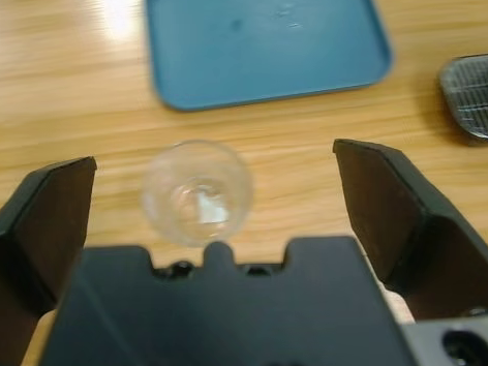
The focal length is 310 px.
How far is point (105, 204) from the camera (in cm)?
27.8
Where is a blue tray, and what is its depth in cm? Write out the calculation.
Position in the image: (269, 28)
Edges: (150, 44), (376, 13)
Size in pixels = √((376 − 150)² + (44 − 13)²) = 228 px
True size ≈ 23.7 cm
Distance from the camera = focal length × true size / size in pixels = 310 × 23.7 / 228 = 32.2 cm
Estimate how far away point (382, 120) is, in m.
0.292
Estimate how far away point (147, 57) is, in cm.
31.9
